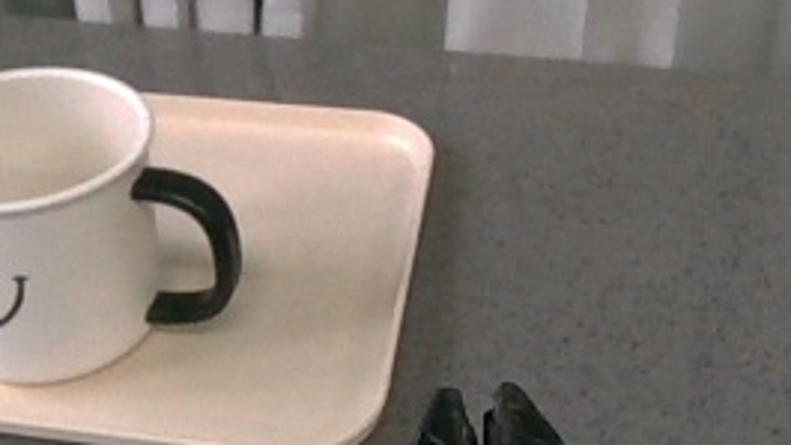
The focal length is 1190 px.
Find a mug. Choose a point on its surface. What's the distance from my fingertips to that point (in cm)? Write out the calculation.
Where the fingertips would meet: at (476, 421), depth ~ 10.0 cm
Mug: at (19, 171), depth ~ 47.5 cm
Forward = object depth - fingertip depth = 47.5 - 10.0 = 37.5 cm
Right of the fingertips ~ -15.3 cm
Down from the fingertips ~ -1.6 cm
Straight-line distance = sqrt(forward**2 + right**2 + down**2) = sqrt(37.5**2 + (-15.3)**2 + (-1.6)**2) = 40.5 cm
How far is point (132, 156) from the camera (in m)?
0.415
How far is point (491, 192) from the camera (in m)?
0.553
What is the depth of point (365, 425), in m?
0.414
